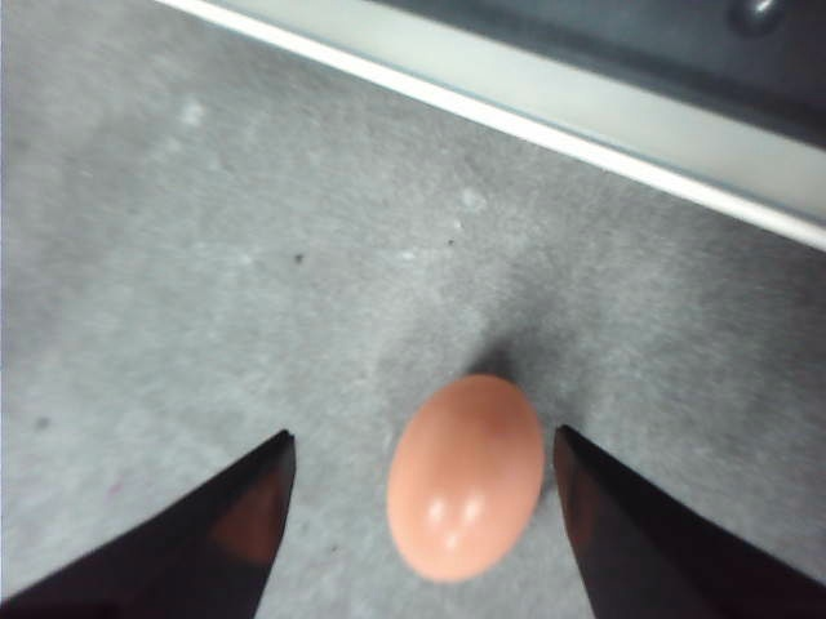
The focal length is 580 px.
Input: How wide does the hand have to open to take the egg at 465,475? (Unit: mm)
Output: I'd estimate 42 millimeters.
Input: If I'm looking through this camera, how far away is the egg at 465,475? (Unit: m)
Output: 0.15 meters or so.
